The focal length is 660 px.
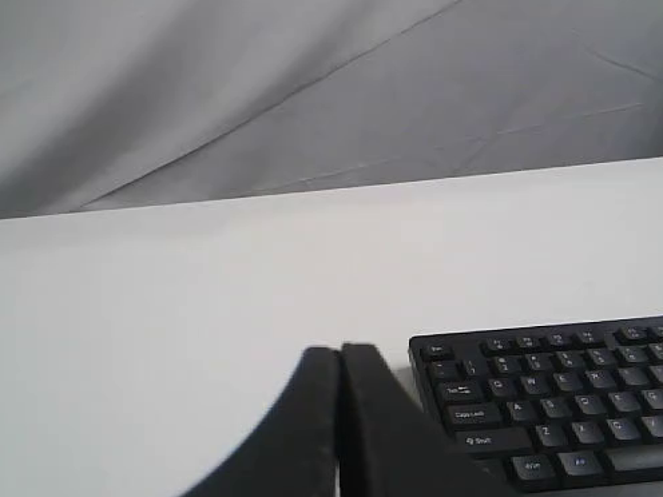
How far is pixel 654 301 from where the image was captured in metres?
0.48

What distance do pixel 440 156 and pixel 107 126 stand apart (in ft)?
1.50

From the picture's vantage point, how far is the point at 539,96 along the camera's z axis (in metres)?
0.94

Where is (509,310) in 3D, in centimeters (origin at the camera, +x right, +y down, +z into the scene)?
(12.9, 4.5, 47.5)

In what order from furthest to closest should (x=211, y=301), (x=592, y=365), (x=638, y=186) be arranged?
1. (x=638, y=186)
2. (x=211, y=301)
3. (x=592, y=365)

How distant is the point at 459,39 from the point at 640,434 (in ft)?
2.13

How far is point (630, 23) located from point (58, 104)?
2.458 feet

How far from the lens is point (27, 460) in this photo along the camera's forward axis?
377mm

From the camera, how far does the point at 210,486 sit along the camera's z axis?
72 mm

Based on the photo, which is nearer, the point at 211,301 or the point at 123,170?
the point at 211,301

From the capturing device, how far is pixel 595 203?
601 mm

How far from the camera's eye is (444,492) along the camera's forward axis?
0.229 ft

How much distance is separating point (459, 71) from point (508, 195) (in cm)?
33.1

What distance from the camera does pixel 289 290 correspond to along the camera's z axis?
1.675 feet

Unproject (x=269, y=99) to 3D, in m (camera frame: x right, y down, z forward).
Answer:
(-0.079, -0.190, 0.838)

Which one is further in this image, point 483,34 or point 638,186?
point 483,34

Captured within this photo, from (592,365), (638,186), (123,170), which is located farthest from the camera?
(123,170)

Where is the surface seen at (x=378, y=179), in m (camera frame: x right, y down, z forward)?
(0.068, -0.099, 0.944)

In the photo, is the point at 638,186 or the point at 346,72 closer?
the point at 638,186

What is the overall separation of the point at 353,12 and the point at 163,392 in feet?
1.85

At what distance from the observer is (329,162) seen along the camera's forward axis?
0.91 meters

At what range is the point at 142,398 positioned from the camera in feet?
1.36

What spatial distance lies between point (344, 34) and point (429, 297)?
45.2 cm
